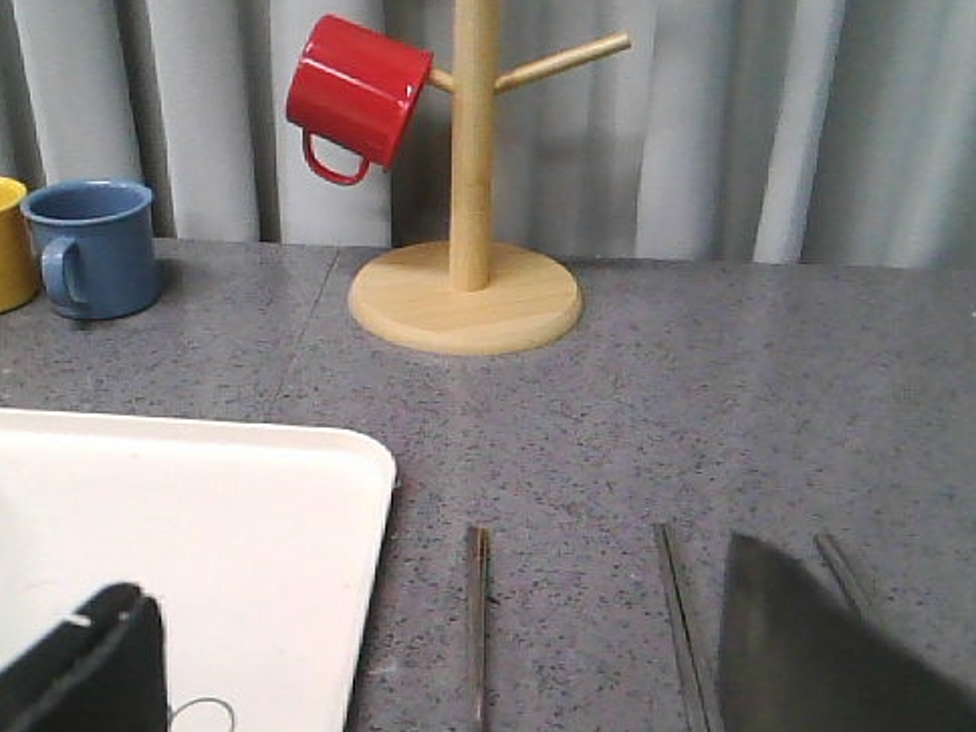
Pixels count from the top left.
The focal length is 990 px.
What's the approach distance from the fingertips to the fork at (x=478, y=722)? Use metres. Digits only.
0.184
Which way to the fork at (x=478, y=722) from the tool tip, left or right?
right
